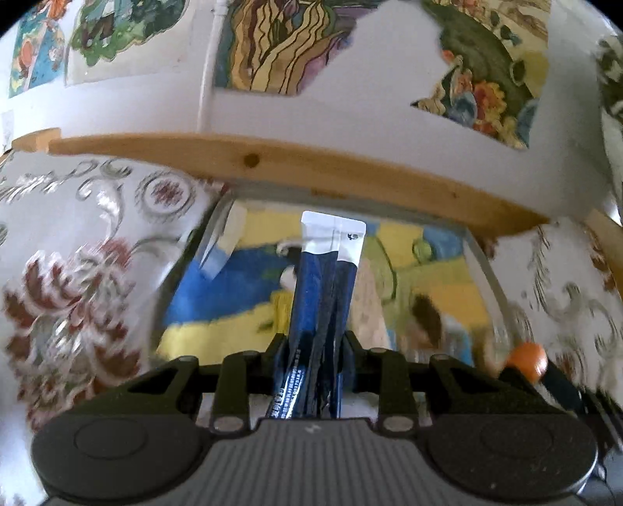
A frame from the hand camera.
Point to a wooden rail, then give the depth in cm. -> (272, 160), 34.1 cm
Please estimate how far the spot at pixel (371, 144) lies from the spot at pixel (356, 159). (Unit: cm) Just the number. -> 7.3
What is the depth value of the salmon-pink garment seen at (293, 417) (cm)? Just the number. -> Not in this picture.
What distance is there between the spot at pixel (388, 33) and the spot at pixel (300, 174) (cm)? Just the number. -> 25.1
